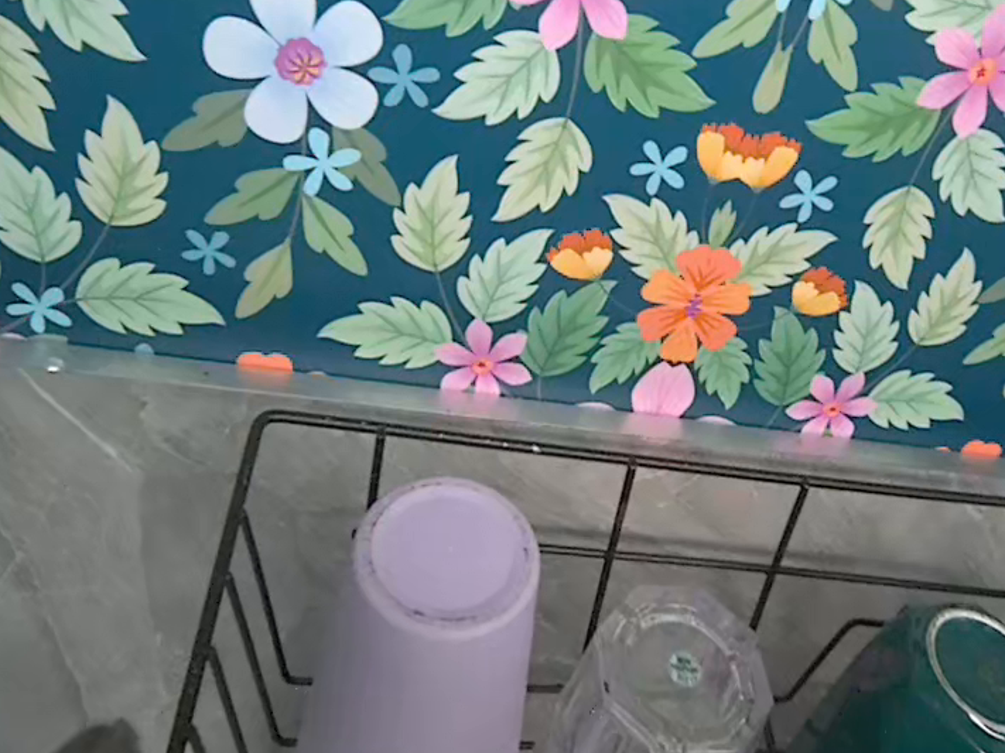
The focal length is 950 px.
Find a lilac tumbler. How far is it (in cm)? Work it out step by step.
Pixel: (419, 698)
Endpoints: (318, 676), (523, 705)
Size in the image = √((523 − 318)² + (705 − 676)²) = 207 px
Real size ≈ 6.8 cm
Depth = focal length × real size ÷ size in the image = 950 × 6.8 ÷ 207 = 31.2 cm
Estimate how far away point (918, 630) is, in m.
0.352
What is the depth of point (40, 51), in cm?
46.8
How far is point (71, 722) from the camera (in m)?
0.382
